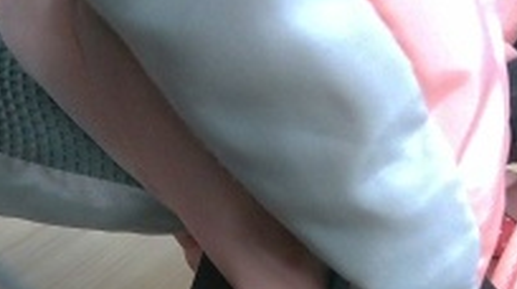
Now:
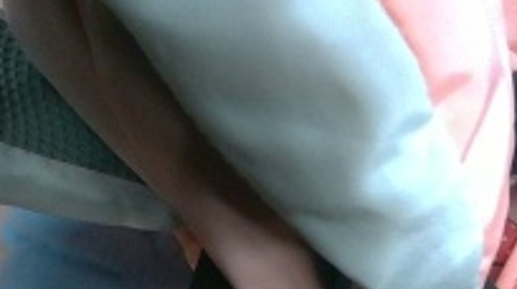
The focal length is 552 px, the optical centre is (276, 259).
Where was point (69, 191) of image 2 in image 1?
moved
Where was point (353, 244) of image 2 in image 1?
moved
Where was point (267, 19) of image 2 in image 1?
moved
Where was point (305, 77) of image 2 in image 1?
moved
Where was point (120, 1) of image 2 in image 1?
on the gripper
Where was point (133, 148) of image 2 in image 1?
on the gripper
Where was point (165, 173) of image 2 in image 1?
on the gripper
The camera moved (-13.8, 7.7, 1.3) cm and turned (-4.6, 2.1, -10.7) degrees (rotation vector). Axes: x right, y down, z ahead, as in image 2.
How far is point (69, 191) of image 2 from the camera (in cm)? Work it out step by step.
In image 1: it moved, so can't triangulate
Depth by eye ≈ 8.6 cm
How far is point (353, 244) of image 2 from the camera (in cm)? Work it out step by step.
In image 1: it moved, so can't triangulate
Depth by eye ≈ 6.5 cm
